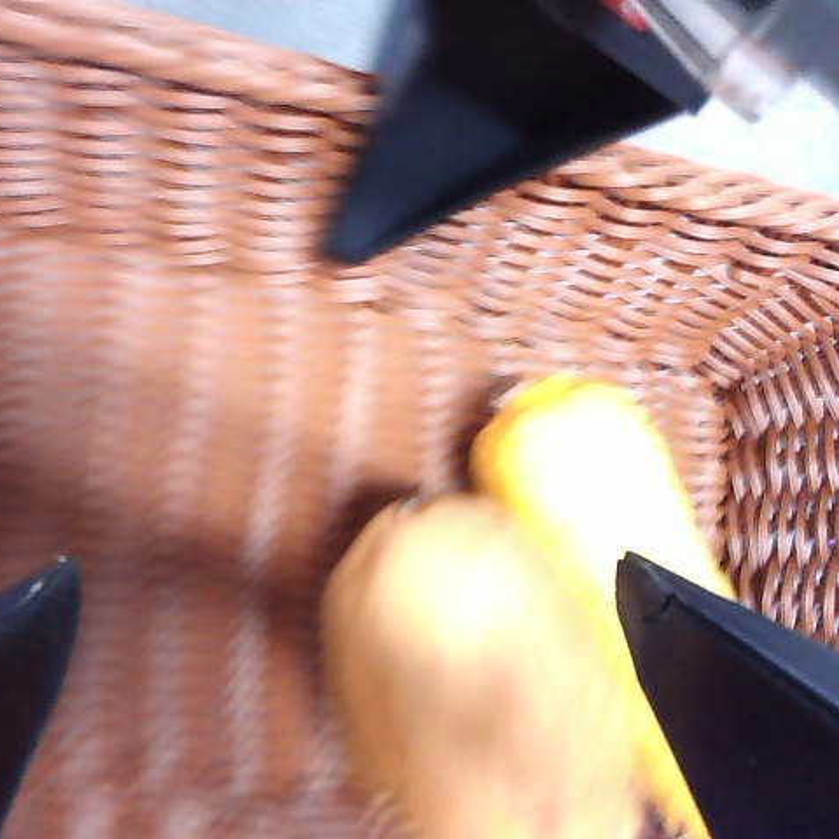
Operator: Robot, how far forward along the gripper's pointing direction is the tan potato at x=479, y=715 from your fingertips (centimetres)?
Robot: 2.4
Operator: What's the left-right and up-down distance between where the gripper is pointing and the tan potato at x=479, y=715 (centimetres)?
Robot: right by 2.8 / down by 4.9
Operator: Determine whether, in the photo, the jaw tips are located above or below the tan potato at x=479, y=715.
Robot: above
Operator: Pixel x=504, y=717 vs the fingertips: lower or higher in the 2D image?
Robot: lower
